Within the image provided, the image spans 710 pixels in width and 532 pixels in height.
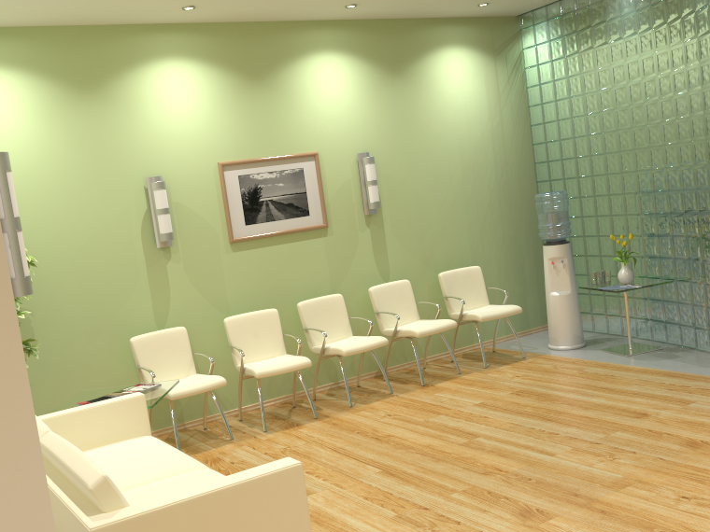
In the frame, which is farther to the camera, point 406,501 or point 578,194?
point 578,194

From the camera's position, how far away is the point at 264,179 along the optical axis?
728cm

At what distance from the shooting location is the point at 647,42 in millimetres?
7427

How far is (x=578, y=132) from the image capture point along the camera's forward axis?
27.6 ft

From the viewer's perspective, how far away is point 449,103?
27.6 ft

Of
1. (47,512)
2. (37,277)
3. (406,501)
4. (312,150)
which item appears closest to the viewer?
(47,512)

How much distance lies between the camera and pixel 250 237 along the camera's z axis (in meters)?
7.18

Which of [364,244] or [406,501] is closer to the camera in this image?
[406,501]

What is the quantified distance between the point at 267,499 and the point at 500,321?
5880 millimetres

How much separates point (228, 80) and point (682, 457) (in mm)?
4586

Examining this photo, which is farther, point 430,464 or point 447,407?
point 447,407

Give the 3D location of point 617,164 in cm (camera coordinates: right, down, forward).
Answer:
(247, -96, 803)

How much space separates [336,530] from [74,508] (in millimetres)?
1728

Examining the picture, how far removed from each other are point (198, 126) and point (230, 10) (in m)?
0.97

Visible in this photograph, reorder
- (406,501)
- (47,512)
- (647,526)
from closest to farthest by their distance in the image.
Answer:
(47,512) → (647,526) → (406,501)

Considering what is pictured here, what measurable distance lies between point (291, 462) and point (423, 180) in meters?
5.27

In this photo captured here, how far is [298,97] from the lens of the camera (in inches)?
294

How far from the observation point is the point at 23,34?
6180 mm

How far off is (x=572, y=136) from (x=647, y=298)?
179 cm

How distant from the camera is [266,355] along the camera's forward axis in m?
6.98

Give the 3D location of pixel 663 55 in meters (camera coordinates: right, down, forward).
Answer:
(2.62, -1.79, 7.26)

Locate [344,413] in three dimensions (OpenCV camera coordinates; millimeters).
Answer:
(-89, 1207, 6728)

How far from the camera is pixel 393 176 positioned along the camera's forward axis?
803 cm
